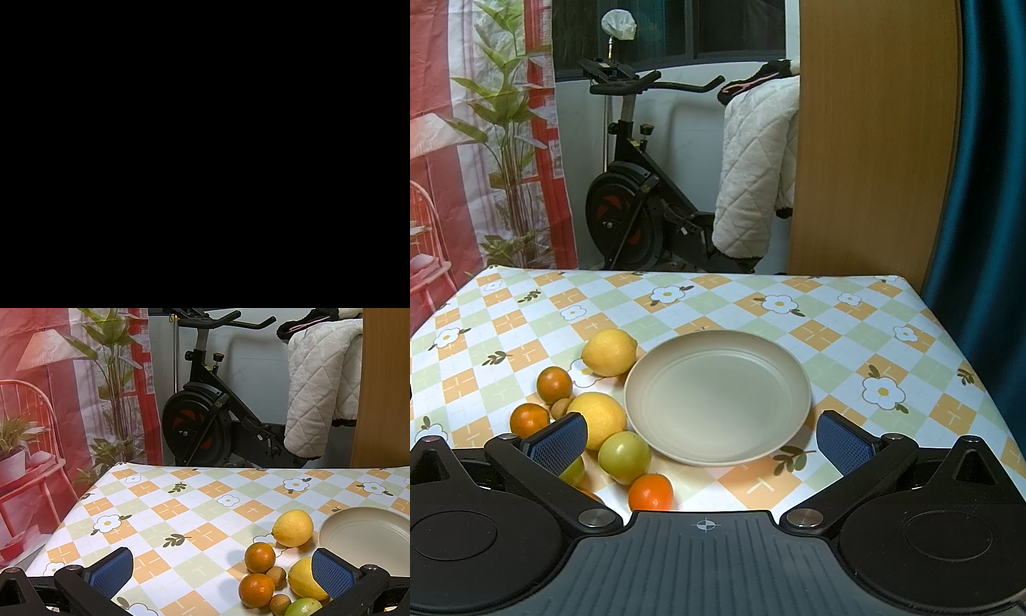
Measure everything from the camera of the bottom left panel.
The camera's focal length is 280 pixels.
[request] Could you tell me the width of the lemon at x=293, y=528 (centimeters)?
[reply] 6.3 cm wide.
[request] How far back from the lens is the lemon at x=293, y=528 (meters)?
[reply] About 0.398 m.
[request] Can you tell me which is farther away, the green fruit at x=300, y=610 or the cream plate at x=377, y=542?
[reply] The more distant is the cream plate.
